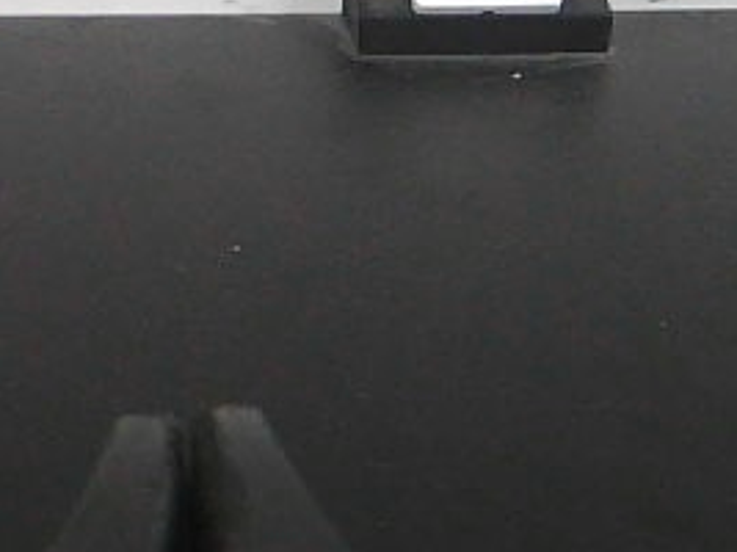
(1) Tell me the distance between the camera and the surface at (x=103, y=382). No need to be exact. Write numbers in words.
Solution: Forty-four centimetres
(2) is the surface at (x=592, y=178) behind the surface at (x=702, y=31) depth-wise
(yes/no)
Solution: No
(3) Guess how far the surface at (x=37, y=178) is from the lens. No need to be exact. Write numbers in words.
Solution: Sixty centimetres
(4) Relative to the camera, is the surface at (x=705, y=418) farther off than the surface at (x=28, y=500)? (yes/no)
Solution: Yes
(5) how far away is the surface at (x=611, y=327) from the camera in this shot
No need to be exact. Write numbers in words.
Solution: Fifty-one centimetres
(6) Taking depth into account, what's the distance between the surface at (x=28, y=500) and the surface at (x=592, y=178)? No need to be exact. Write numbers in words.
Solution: Thirty-four centimetres
